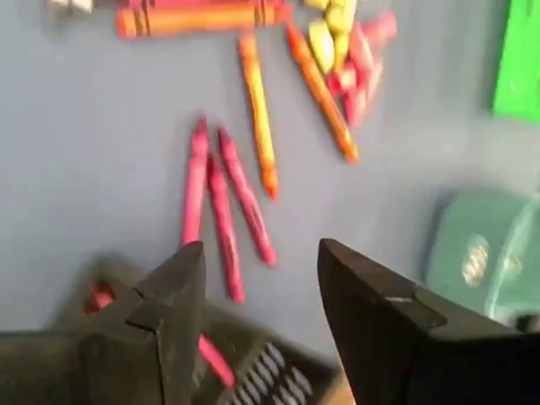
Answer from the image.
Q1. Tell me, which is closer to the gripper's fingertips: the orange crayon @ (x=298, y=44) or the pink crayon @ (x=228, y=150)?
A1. The pink crayon.

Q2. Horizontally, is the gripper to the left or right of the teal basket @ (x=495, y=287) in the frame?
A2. Left.

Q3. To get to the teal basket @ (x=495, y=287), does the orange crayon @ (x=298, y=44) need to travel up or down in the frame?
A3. Down.

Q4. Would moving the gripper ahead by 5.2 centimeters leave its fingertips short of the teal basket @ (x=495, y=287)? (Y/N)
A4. Y.

